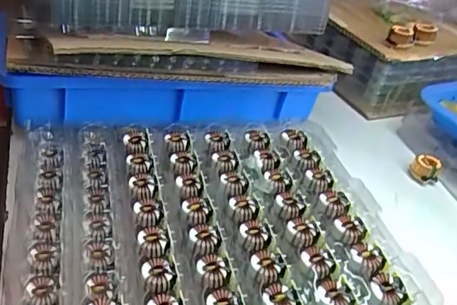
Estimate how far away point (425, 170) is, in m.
0.520
